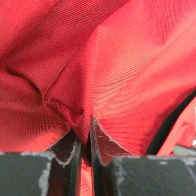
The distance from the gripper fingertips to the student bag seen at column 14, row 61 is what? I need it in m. Estimated at 0.07 metres.
